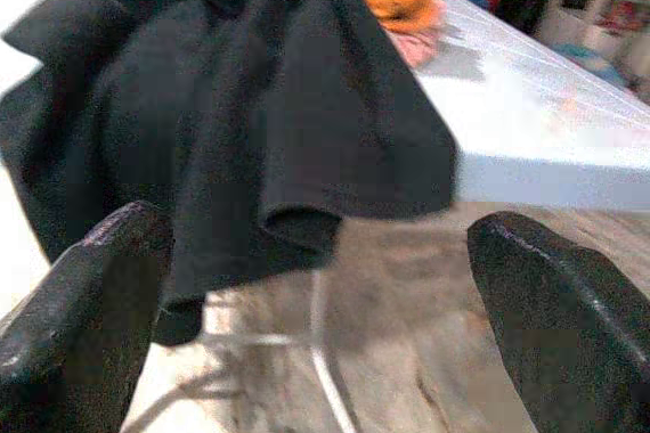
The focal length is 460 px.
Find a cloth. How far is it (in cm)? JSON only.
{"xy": [220, 82], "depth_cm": 23.7}
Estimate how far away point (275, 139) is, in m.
0.220
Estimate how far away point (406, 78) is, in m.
0.277
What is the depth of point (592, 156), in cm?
32.1
